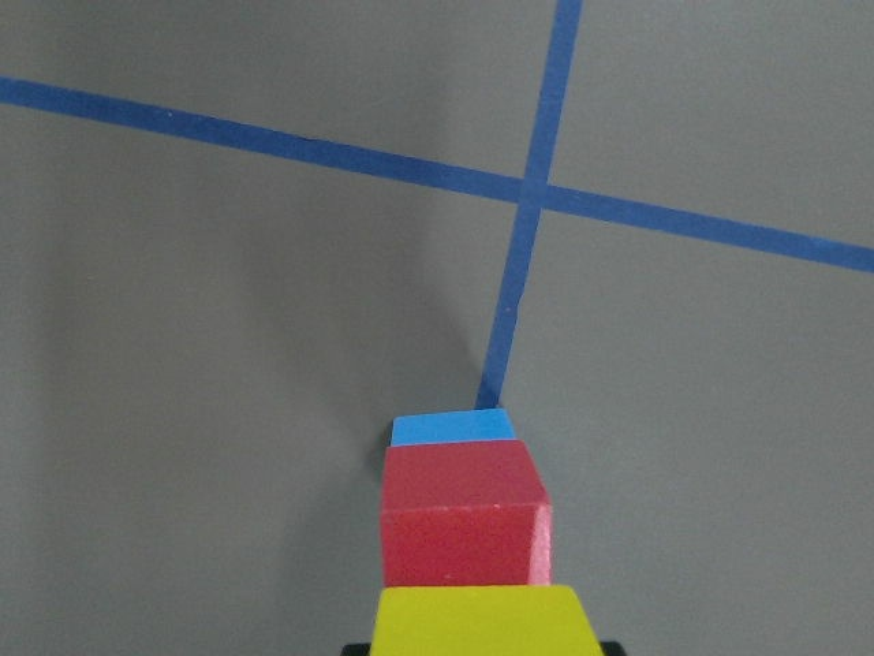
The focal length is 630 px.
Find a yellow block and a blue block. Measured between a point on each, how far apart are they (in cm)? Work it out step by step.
Yellow block: pixel (484, 622), depth ≈ 14.3 cm
Blue block: pixel (452, 428), depth ≈ 25.1 cm
Gap in the image plane ≈ 2.7 cm
Depth gap = 25.1 - 14.3 = 10.8 cm
Straight-line distance = sqrt(gap in the image plane^2 + depth gap^2) = sqrt(2.7^2 + 10.8^2) = 11.1 cm
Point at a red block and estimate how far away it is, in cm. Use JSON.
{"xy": [460, 525], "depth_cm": 18.8}
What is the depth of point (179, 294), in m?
0.262
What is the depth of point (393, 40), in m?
0.246
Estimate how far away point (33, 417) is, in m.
0.269
